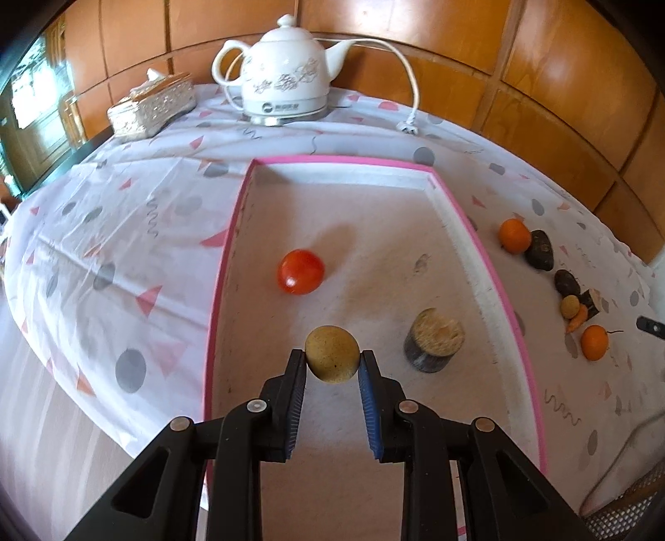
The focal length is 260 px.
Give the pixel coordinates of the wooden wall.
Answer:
(573, 75)

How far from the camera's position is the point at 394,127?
36.7 centimetres

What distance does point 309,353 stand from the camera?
0.115 m

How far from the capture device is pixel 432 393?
14.1 centimetres

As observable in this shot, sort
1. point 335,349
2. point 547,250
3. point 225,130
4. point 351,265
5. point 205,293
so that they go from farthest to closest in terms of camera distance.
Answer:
point 225,130
point 547,250
point 351,265
point 205,293
point 335,349

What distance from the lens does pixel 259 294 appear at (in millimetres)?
168

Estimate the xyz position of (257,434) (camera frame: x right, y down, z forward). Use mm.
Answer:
(-21, 42, 64)

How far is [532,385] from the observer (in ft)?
0.382

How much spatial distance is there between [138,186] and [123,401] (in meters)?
0.266

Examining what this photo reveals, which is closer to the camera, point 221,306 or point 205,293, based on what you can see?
point 221,306

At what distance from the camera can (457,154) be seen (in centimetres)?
29.3

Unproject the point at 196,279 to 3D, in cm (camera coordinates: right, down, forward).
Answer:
(-10.0, -0.7, 17.3)

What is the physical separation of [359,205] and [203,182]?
17.5cm

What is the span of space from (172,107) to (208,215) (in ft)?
1.270

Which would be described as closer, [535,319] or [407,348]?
[407,348]

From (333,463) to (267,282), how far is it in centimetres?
12.3

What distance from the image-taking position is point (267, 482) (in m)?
0.106

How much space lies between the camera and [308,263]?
15.7 cm
